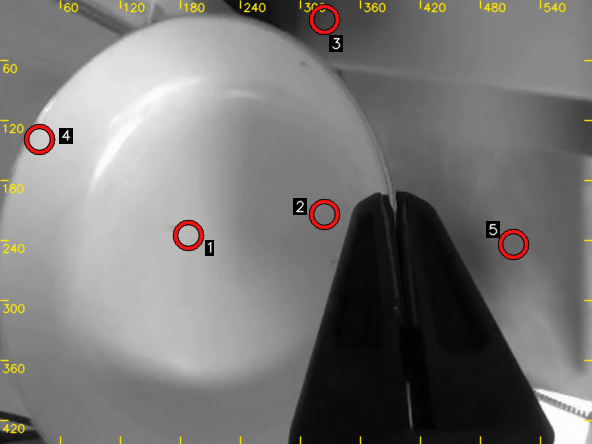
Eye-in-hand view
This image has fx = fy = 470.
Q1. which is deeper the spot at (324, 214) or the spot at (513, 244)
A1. The spot at (513, 244)

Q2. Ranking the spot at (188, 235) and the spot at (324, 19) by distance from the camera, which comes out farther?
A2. The spot at (324, 19)

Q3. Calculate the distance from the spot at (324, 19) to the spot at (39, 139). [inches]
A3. Approximately 15.2 inches

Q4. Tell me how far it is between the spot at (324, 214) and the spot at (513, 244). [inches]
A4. Approximately 30.2 inches

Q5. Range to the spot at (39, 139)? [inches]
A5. Approximately 7.7 inches

